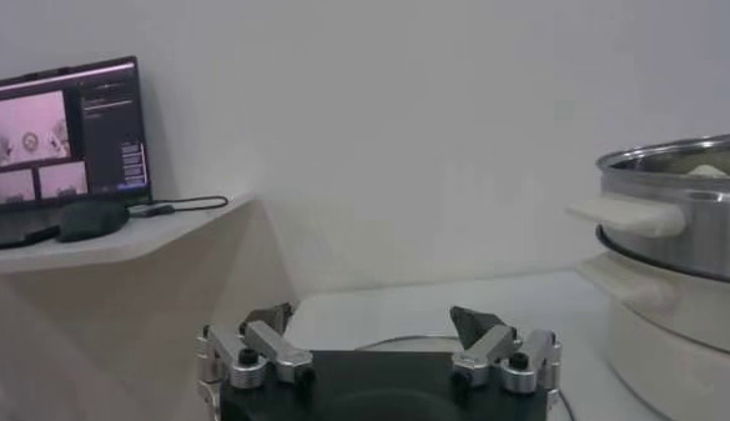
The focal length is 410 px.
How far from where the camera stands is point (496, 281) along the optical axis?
0.684m

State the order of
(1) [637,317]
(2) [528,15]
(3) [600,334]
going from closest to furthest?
1. (1) [637,317]
2. (3) [600,334]
3. (2) [528,15]

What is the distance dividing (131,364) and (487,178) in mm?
815

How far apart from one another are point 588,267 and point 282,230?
0.514 metres

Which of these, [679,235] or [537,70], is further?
[537,70]

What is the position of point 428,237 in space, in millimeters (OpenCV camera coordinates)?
(110, 48, 720)

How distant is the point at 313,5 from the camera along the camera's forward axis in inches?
26.41

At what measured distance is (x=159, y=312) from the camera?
2.697 feet

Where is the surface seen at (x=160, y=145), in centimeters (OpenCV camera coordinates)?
(-38.2, -12.1, 75.4)

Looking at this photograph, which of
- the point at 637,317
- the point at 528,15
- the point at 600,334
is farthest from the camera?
the point at 528,15

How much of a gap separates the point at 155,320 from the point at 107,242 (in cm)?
46.1

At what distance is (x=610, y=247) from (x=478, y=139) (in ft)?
1.095

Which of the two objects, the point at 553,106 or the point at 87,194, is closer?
the point at 553,106

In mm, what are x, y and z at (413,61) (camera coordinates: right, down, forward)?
(79, -241, 668)

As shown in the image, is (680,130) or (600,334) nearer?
(600,334)

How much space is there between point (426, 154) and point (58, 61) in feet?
2.311

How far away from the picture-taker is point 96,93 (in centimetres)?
71.4

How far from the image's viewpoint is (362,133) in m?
0.701

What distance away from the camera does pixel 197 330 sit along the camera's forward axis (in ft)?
2.686

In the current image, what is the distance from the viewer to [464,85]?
2.182 feet

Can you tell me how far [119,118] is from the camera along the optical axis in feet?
2.335

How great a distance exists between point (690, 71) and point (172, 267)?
0.943 m

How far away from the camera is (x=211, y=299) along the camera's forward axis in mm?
801
